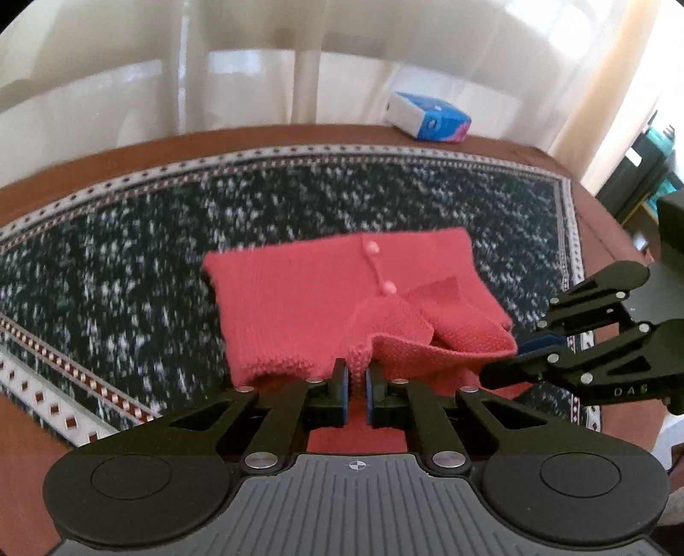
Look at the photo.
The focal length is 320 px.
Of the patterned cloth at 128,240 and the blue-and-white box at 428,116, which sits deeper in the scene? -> The blue-and-white box.
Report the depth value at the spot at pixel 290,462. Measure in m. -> 0.057 m.
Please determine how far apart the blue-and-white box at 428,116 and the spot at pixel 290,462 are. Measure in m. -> 0.525 m.
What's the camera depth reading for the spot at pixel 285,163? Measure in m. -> 0.351 m.
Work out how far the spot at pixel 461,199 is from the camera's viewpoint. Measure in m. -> 0.399 m.
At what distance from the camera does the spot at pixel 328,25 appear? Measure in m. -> 0.338 m.
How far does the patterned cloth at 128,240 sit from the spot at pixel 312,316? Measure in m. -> 0.194 m.
